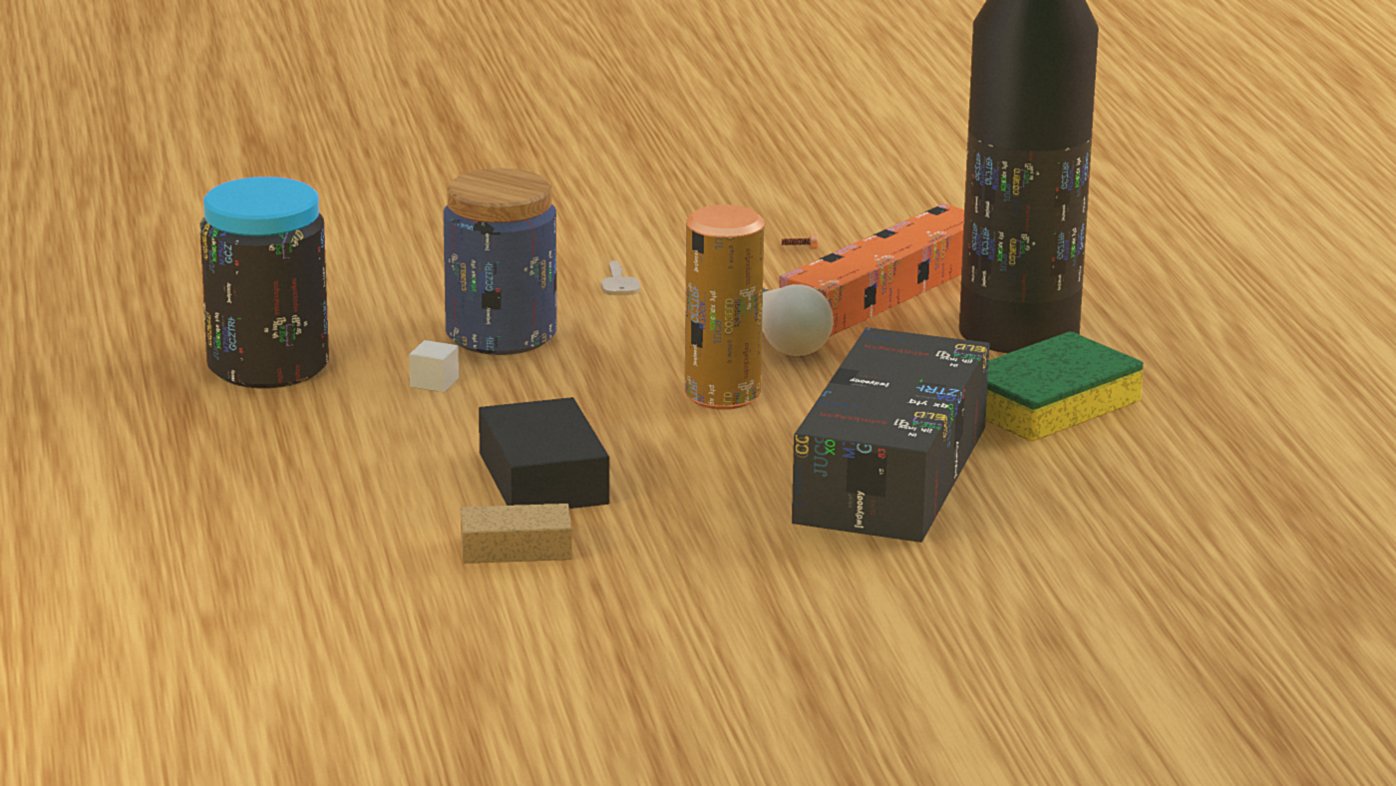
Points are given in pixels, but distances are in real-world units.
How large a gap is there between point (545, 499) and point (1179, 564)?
1.334ft

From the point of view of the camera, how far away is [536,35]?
122.47 inches

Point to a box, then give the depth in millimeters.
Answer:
(544,454), 2213 millimeters

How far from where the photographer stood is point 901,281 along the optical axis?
253.5 centimetres

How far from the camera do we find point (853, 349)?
2.301m

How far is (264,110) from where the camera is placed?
2.917 m

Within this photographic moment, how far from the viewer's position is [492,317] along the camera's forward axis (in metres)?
2.428

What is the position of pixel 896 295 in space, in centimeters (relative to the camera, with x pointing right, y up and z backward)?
(14.7, 7.2, -253.5)

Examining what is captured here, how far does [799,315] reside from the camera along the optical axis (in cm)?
242.0

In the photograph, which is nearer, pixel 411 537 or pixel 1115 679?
pixel 1115 679

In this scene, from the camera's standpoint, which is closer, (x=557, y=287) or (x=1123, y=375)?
(x=1123, y=375)

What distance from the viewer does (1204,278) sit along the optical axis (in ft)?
8.510

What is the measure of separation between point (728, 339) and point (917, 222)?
0.997 ft

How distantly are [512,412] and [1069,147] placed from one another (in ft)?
1.460

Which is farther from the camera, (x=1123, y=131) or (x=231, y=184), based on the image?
(x=1123, y=131)

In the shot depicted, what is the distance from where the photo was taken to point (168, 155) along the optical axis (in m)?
2.814

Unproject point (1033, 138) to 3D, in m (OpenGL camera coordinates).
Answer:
(0.234, 0.178, -2.391)

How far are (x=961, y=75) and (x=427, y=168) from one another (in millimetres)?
517
